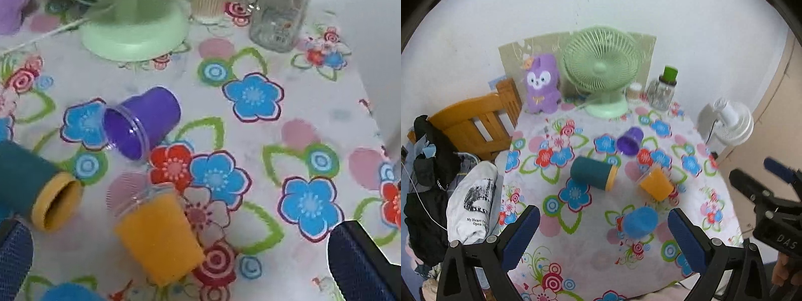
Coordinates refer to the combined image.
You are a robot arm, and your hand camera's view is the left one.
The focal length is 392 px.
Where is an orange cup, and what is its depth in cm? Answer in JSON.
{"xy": [161, 242], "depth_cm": 33.8}
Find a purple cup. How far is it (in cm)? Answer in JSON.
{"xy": [143, 121], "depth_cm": 41.9}
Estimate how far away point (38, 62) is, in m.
0.566
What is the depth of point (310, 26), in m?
0.644
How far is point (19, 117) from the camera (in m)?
0.496
